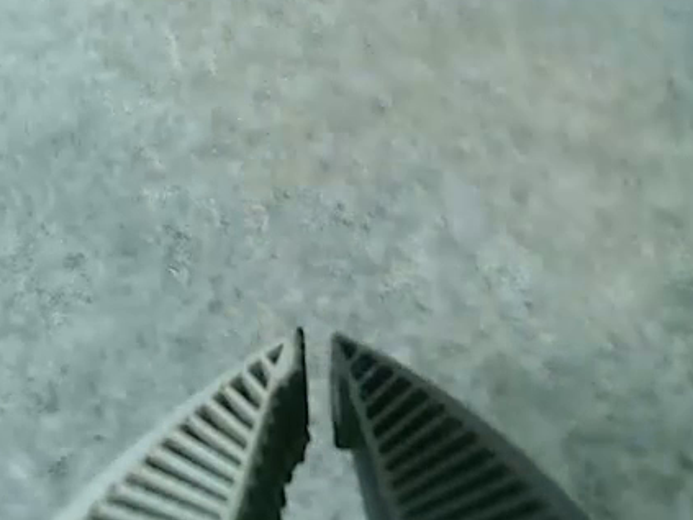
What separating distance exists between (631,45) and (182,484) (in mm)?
251

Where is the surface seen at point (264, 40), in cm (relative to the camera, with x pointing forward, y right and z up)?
(29.5, -3.3, 8.8)

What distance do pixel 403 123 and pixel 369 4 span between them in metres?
0.067

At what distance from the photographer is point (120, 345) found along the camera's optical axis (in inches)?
9.11

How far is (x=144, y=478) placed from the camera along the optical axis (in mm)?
93

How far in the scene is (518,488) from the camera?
89mm

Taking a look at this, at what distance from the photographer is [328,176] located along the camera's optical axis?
0.258 m

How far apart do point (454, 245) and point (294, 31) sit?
0.405ft

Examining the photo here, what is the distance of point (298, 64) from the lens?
0.287 meters

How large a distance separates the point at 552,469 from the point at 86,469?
128mm

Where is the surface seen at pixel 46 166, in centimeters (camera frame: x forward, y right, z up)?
(26.8, -10.7, 3.3)

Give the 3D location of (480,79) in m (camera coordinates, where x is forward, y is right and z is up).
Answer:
(0.276, 0.051, 0.068)

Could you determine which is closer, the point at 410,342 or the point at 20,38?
the point at 410,342

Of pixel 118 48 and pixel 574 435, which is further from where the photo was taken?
pixel 118 48

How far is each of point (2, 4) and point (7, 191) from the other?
0.098 metres

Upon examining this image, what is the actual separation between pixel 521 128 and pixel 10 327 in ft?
0.597

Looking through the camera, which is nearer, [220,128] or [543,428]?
[543,428]

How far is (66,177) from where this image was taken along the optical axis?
0.265 metres

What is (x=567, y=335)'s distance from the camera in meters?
0.203

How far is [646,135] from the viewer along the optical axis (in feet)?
0.800

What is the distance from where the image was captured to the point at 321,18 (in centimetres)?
30.0
